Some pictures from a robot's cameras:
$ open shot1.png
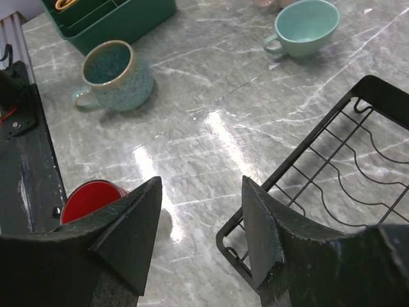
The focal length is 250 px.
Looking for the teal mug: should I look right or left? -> right
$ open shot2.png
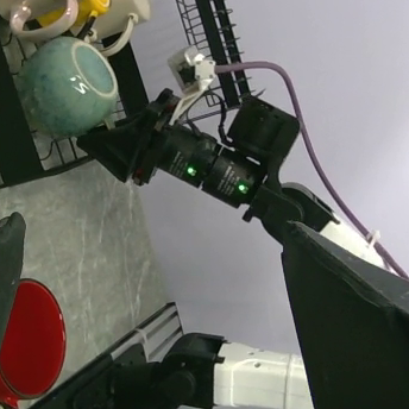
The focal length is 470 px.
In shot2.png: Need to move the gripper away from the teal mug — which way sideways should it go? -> right
